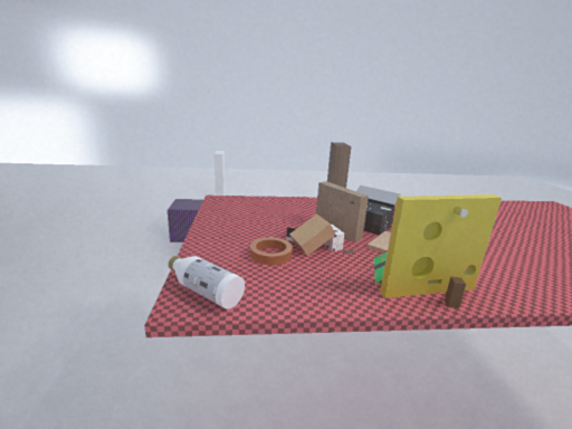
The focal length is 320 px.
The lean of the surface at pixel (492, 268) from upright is 90 deg.
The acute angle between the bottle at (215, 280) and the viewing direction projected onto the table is 56 deg.
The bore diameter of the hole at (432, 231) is 4cm.
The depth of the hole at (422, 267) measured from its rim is 2cm.
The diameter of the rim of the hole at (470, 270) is 3cm.
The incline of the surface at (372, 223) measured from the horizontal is 90 deg.
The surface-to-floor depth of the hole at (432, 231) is 1cm.
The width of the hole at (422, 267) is 5cm.
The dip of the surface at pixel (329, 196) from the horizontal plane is 90 deg.
